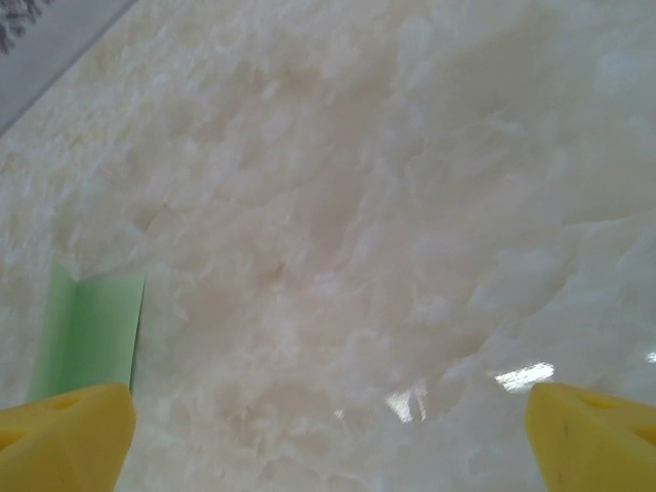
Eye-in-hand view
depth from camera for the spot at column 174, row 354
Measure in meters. 0.267m, roughly.
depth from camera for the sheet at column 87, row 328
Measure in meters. 0.321m, roughly.
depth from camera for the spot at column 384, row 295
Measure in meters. 0.204m, roughly.
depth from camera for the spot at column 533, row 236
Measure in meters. 0.177m, roughly.
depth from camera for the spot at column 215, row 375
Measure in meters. 0.246m, roughly.
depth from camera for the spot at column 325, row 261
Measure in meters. 0.226m, roughly.
